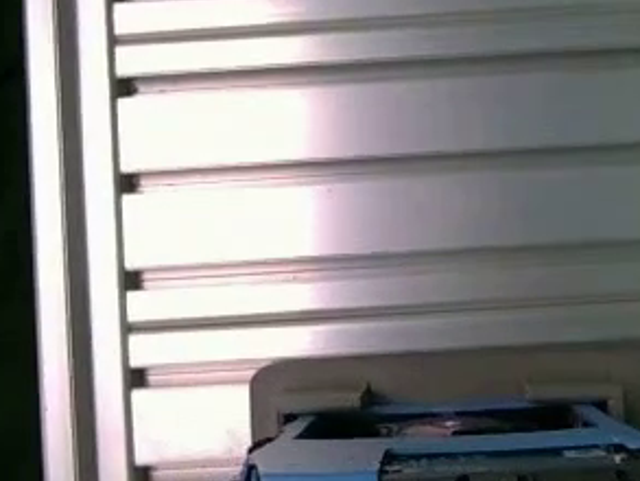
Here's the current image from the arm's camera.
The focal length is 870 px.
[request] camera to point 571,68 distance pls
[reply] Approximately 0.347 meters.
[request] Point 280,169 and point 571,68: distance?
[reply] Approximately 0.126 meters.
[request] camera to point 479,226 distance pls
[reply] Approximately 0.348 meters.
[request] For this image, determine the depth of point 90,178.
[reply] Approximately 0.370 meters.
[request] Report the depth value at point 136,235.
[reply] Approximately 0.367 meters.
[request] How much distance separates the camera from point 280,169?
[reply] Approximately 0.361 meters.
